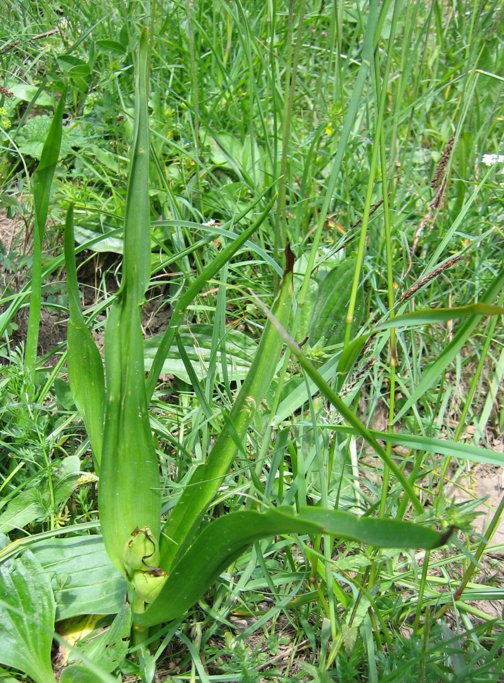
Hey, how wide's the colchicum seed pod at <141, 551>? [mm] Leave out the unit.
16
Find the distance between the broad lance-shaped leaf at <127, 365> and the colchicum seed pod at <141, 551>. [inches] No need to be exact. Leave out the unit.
3
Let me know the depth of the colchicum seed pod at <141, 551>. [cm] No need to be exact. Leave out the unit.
35
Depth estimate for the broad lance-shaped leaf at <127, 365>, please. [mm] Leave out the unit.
348
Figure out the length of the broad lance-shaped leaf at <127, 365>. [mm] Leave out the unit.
237
